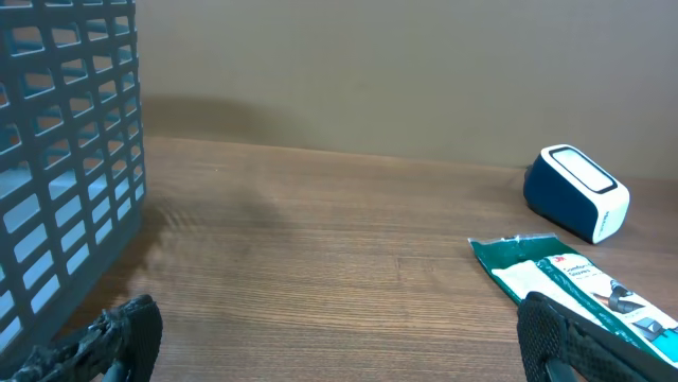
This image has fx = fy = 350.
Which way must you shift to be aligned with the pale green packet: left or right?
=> right
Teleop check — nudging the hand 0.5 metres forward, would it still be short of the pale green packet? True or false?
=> false
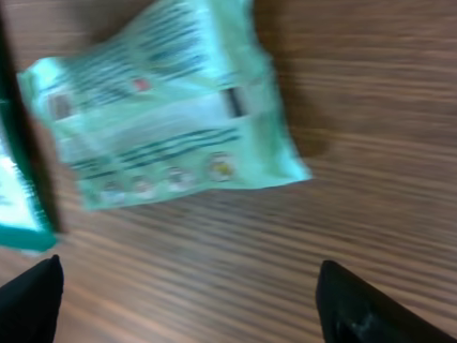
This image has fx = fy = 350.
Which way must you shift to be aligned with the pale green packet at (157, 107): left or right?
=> left
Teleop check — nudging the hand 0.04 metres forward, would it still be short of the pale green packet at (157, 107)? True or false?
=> true
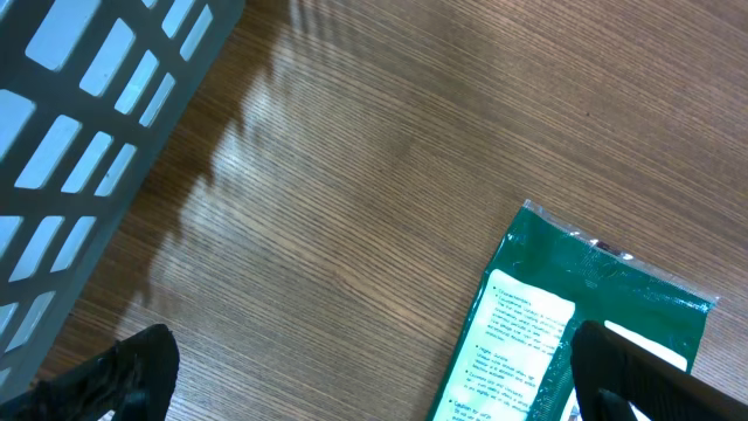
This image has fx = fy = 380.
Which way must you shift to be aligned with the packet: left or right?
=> right
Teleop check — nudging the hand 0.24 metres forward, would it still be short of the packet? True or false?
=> false
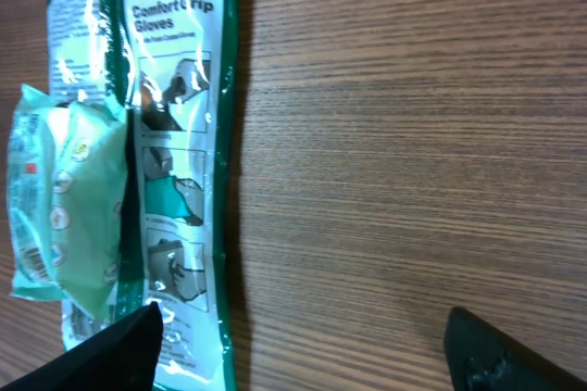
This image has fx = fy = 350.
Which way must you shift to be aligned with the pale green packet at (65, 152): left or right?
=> left
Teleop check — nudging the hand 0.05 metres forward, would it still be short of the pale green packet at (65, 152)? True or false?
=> true
